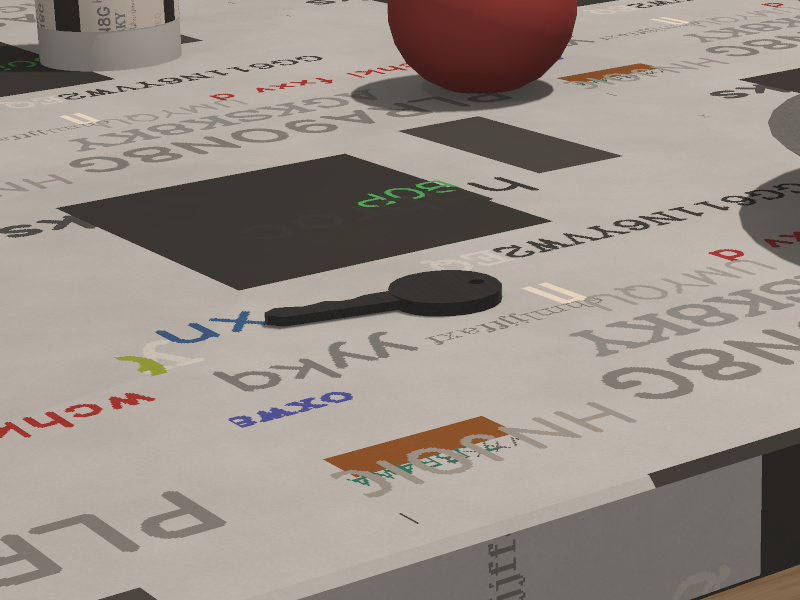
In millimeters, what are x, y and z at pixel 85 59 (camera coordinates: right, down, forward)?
(-118, -91, 824)

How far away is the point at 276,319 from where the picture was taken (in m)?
0.516

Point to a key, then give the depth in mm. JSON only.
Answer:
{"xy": [405, 298], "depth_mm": 525}

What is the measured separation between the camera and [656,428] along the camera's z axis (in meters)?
0.445

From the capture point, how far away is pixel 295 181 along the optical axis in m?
0.652

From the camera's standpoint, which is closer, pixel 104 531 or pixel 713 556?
pixel 104 531

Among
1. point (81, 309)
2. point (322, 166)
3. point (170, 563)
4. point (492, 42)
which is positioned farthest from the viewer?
point (492, 42)

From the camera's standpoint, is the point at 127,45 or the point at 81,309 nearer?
the point at 81,309

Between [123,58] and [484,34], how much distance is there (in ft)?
0.537

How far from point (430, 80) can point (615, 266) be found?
213 mm

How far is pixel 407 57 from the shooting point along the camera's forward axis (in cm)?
75.1

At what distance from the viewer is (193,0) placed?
3.192 ft

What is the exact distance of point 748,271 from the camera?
0.548 meters

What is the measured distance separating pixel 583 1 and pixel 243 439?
0.524m

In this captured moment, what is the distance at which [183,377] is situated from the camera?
1.593 feet

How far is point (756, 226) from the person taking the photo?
58.7 centimetres

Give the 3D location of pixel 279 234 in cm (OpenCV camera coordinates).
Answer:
(-3.3, -1.8, 59.6)

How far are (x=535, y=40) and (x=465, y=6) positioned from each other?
2.7 cm
